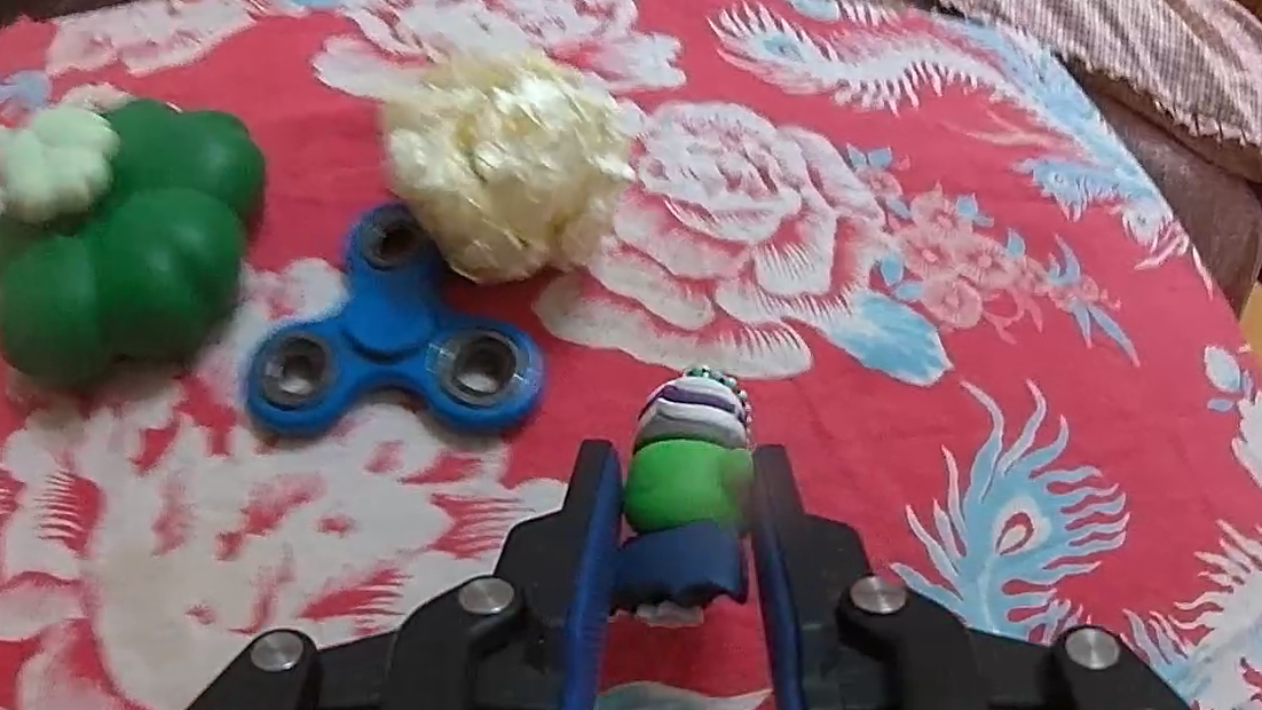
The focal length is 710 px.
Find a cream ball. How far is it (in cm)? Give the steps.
Location: (512, 160)
Edge pixels: (387, 177), (630, 145)
Span in pixels = √((630 − 387)² + (177 − 145)²) = 245 px
Real span ≈ 5.6 cm
Depth = focal length × real span / span in pixels = 710 × 5.6 / 245 = 16.2 cm
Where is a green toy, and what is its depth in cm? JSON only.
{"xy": [123, 241], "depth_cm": 13.0}
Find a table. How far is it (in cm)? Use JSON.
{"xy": [930, 395], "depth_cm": 18.6}
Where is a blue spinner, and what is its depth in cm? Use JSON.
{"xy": [397, 349], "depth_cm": 15.0}
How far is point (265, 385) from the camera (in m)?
0.139
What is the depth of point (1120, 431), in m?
0.192
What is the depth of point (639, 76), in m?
0.247
